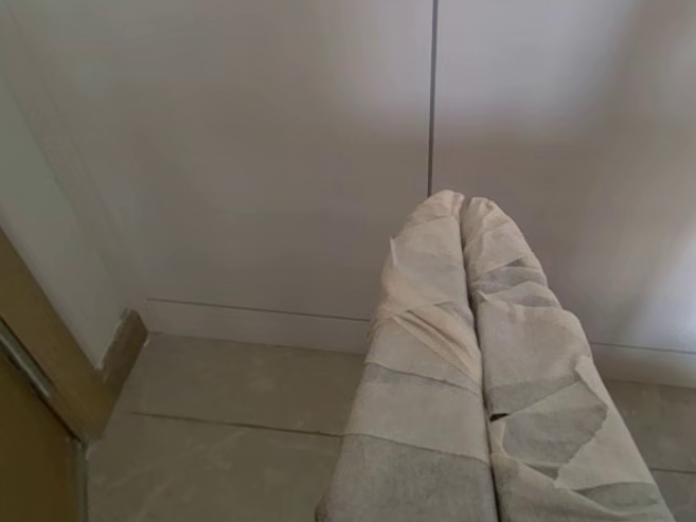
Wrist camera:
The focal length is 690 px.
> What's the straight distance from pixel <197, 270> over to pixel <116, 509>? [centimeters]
36.3 centimeters.
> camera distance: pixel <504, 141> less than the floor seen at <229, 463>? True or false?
True.
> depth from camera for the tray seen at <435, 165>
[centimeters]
I don't see any tray in this image.
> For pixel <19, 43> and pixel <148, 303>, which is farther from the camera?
Pixel <148, 303>.
